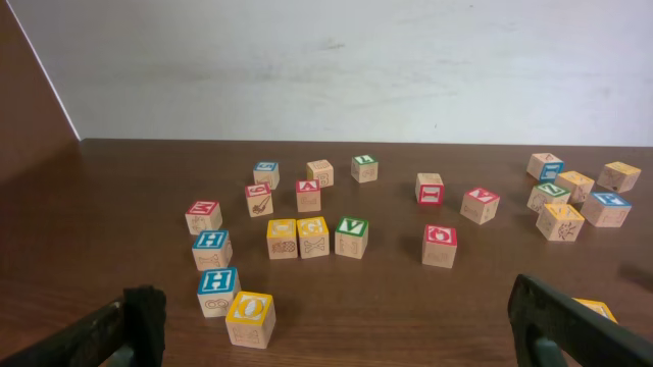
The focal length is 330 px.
How much farther forward along the approach axis is the yellow block at (250,306) than the fingertips? In cm, please.
Roughly 12.4 centimeters.
Whether the yellow block at (250,306) is to the gripper's right.
No.
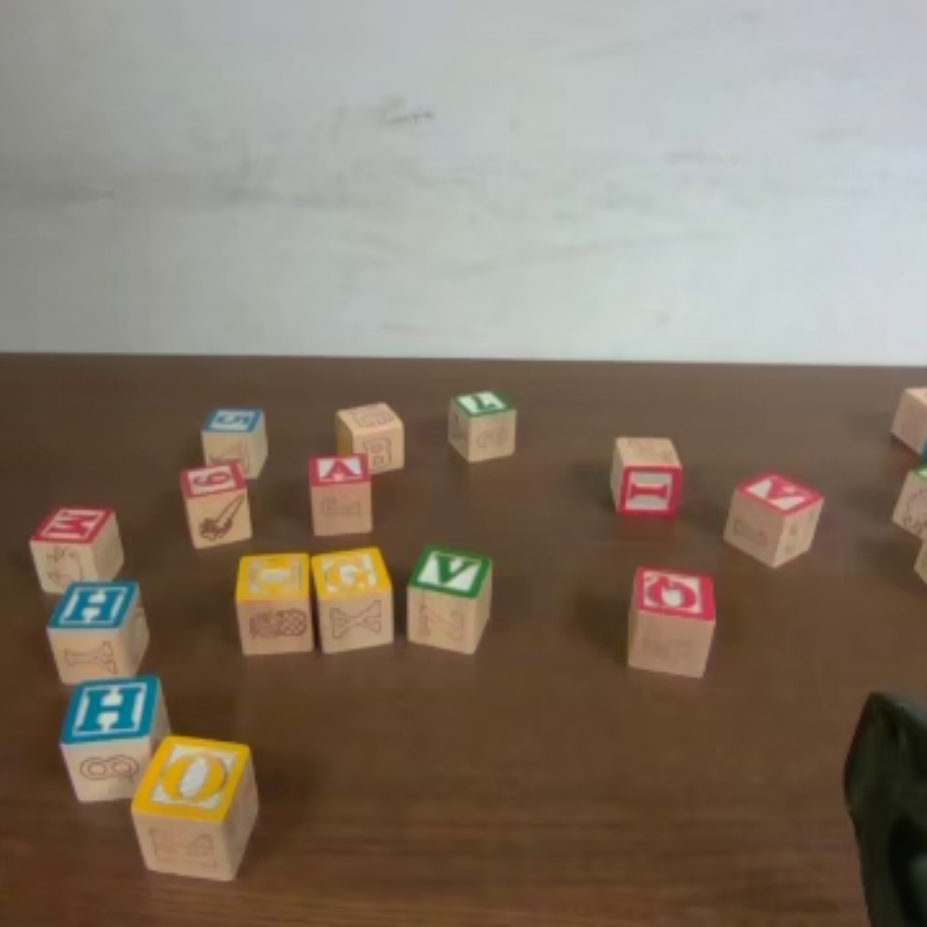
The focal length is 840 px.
How much farther forward along the approach axis is the yellow block at (194,773) than the fingertips? In cm, please.
Roughly 12.4 centimeters.
Whether the yellow block at (194,773) is to the gripper's right.
No.
